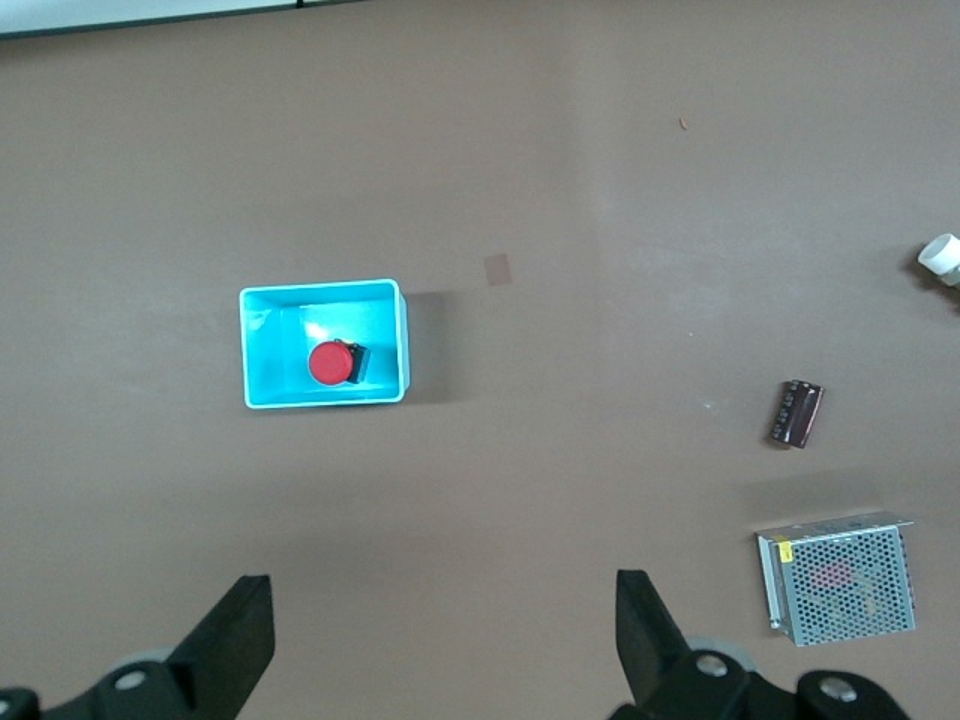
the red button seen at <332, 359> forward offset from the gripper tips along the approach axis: 33.9 cm
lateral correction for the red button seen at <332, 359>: left
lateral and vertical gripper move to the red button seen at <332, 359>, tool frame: left 12.1 cm / up 3.9 cm
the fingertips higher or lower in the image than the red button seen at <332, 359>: lower
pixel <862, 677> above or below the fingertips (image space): below
